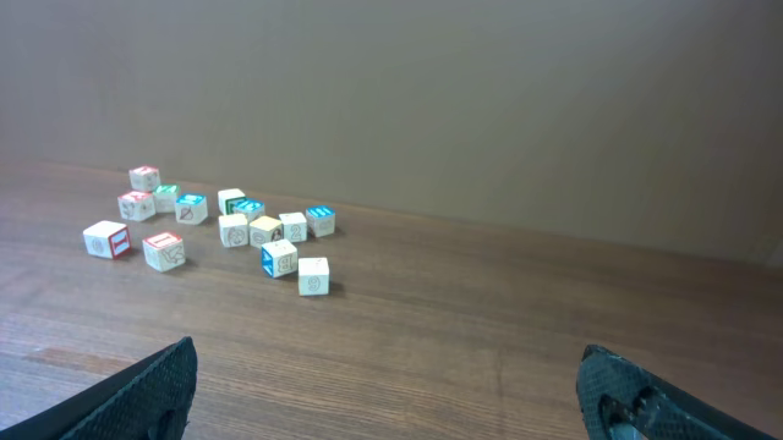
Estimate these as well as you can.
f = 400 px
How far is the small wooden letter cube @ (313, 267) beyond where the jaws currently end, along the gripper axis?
Roughly 287 millimeters.
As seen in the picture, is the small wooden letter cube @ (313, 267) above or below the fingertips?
Above.
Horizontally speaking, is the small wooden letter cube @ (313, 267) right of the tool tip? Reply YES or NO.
NO
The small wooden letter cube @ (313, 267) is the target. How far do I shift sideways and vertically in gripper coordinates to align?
Left: 80 millimeters; down: 148 millimeters.
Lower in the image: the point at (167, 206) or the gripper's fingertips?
The gripper's fingertips.
